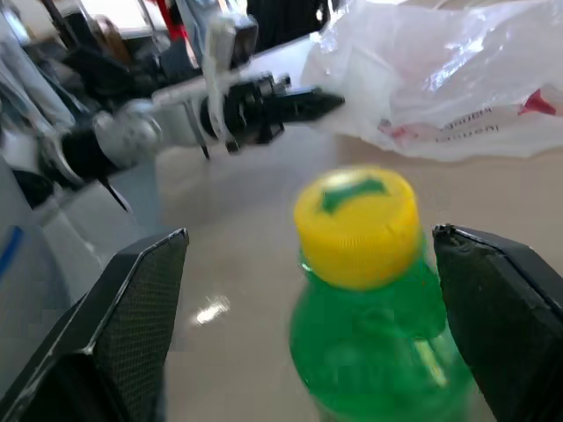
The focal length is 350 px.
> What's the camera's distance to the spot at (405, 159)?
32.4 centimetres
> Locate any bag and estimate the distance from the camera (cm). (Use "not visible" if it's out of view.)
(458, 124), 30.8 centimetres
